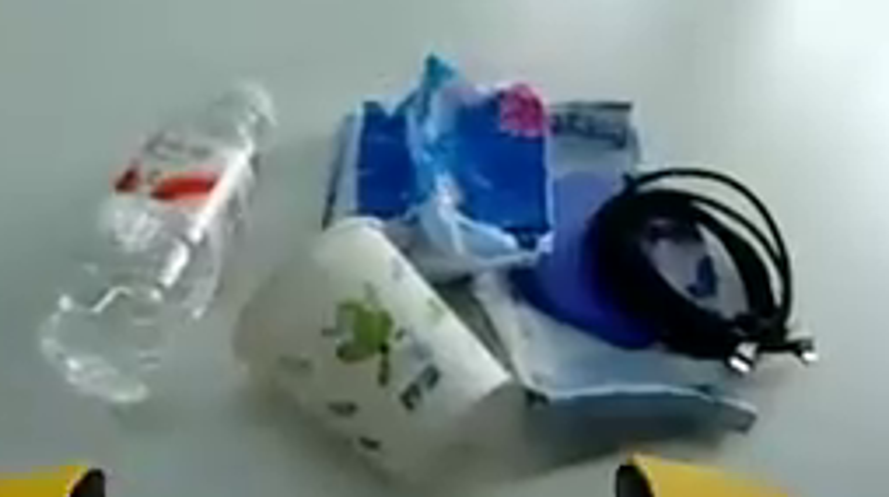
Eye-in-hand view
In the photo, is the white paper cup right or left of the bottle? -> Right.
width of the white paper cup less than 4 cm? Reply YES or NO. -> NO.
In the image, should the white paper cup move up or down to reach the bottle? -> Up.
